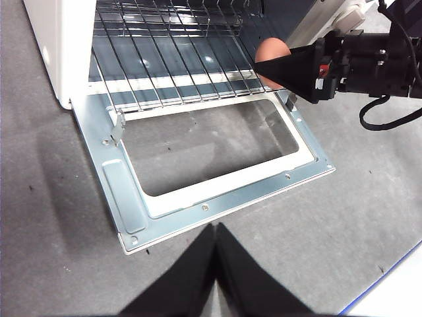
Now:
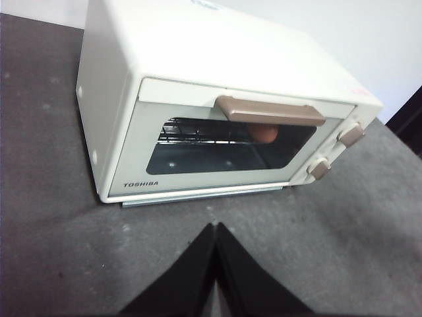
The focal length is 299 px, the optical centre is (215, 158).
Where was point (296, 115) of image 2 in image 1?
out of view
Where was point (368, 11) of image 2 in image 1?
out of view
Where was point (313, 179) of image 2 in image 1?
hidden
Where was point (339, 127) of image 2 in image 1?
[338, 10]
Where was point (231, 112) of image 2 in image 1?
out of view
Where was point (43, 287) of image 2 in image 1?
[13, 201]
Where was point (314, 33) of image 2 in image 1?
out of view
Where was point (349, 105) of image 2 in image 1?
out of view
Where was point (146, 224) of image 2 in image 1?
hidden
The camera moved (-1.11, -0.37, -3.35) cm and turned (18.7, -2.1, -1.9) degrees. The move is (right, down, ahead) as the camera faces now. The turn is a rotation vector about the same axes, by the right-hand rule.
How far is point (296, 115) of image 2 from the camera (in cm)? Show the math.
In image 1: out of view, so can't triangulate
Depth by eye ≈ 31.7 cm
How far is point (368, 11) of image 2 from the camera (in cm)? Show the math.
In image 1: out of view, so can't triangulate
Depth by eye ≈ 90.6 cm
